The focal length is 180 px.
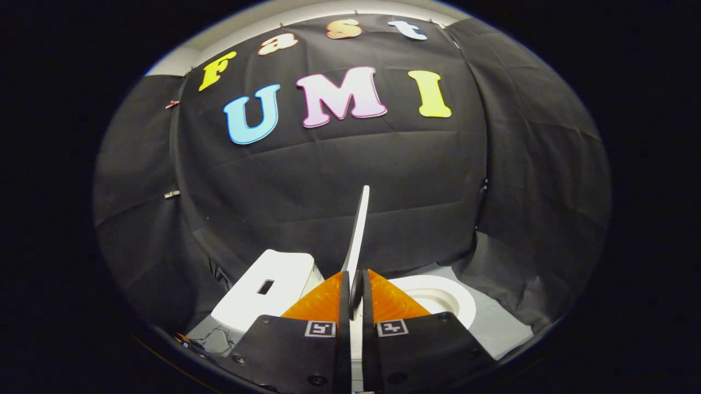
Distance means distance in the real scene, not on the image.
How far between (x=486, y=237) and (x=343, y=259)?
0.835 metres

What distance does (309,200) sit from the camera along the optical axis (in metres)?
0.769

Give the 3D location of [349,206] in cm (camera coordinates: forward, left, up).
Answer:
(77.9, 2.5, -1.1)

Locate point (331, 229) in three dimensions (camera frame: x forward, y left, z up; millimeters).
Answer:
(823, 113, -134)

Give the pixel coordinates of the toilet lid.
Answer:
[358,230]

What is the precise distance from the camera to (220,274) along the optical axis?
89.6cm

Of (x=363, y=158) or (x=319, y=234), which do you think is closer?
(x=363, y=158)

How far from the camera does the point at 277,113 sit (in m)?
0.634

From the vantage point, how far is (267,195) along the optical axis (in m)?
0.761

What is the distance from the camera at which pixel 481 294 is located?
2.323ft

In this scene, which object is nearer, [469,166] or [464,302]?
[464,302]

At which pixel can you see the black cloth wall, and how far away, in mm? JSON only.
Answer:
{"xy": [273, 186], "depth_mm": 746}

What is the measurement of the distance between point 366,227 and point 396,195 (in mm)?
218

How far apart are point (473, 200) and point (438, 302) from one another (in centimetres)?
61.9

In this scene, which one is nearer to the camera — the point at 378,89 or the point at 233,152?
the point at 378,89

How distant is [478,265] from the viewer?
0.863m

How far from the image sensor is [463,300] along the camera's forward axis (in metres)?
0.371

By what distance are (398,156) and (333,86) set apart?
450 millimetres

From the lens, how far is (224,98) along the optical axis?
22.99 inches
